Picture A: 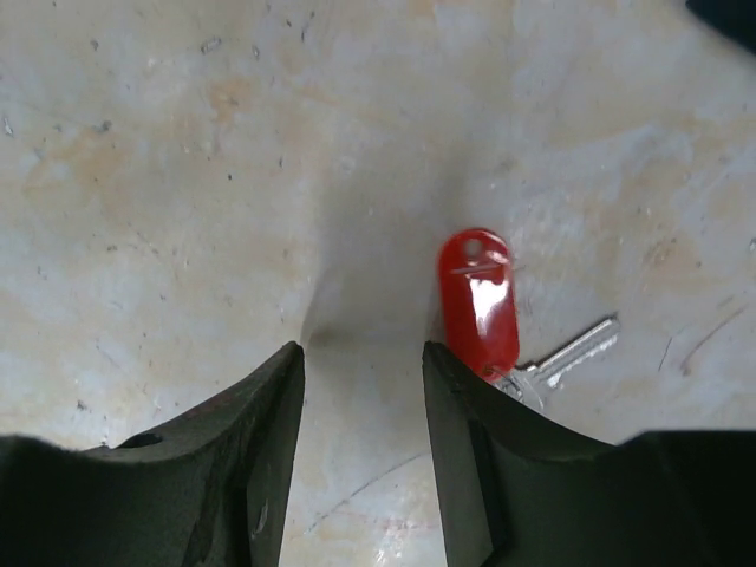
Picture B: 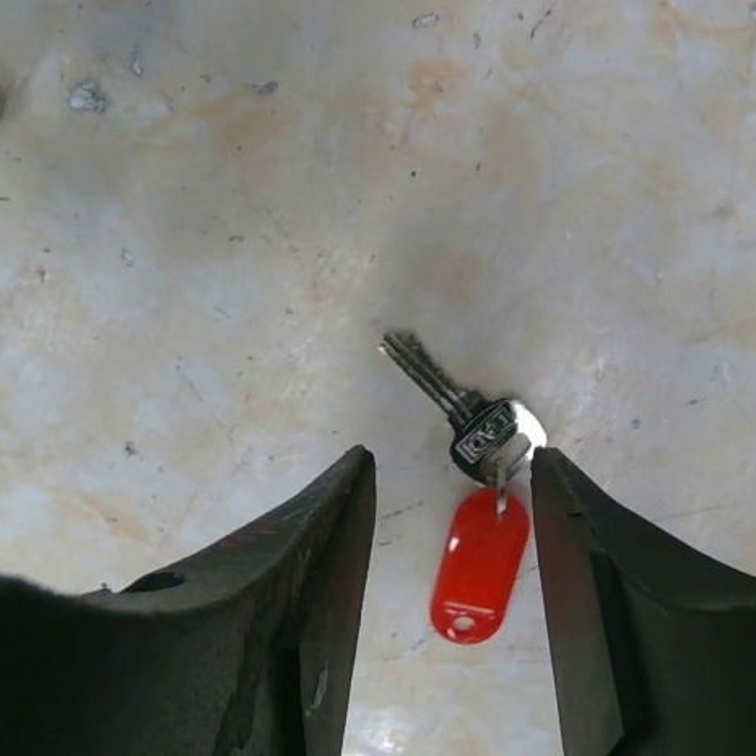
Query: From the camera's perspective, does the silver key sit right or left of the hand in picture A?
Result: right
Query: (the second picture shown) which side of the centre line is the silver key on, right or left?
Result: right
